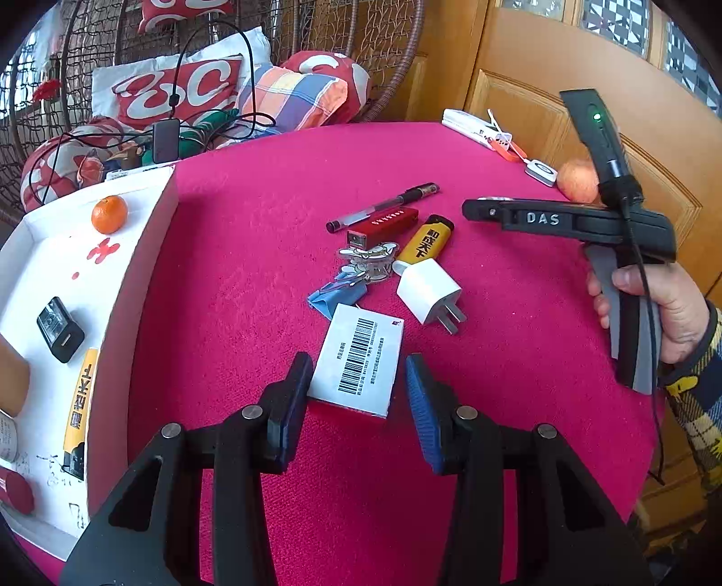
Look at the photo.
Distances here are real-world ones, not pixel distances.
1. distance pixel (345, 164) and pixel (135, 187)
~23.7 centimetres
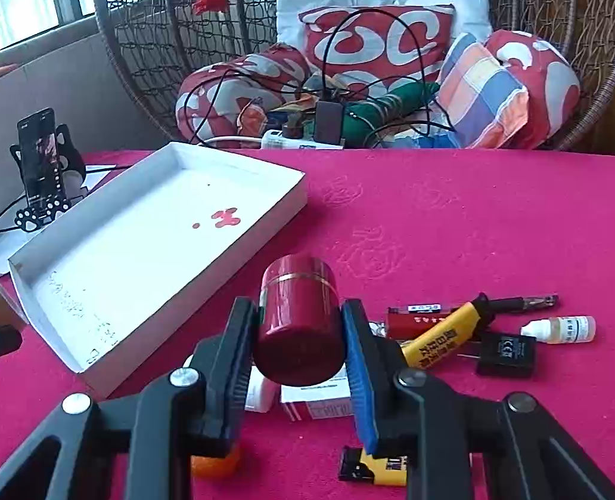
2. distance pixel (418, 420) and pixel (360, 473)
~15.7 centimetres
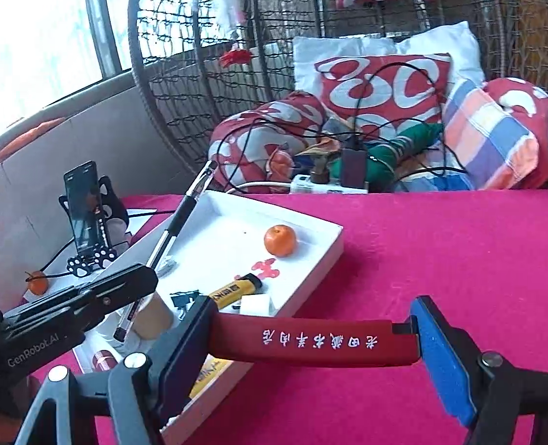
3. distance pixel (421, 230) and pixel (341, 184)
~16.8 centimetres
